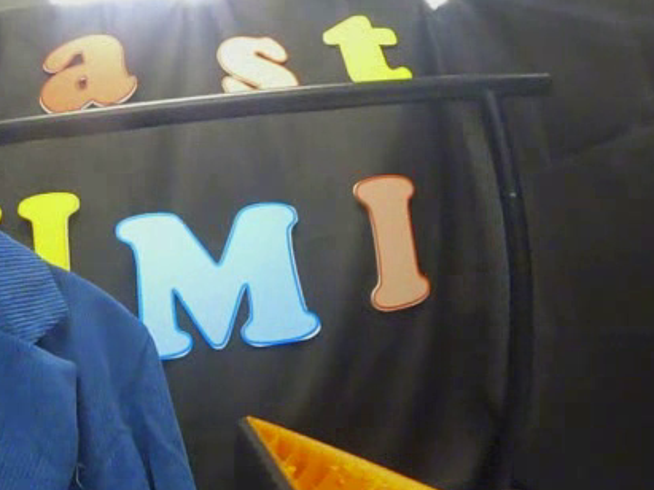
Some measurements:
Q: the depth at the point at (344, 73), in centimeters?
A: Estimated at 108.0 cm.
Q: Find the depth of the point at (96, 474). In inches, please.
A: Around 11.6 in.
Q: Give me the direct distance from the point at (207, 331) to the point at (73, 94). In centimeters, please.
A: 58.9 cm
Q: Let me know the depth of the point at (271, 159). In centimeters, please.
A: Looks like 93.9 cm.
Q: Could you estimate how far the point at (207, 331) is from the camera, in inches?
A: Roughly 31.5 in from the viewpoint.
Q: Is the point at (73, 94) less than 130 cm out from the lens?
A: Yep
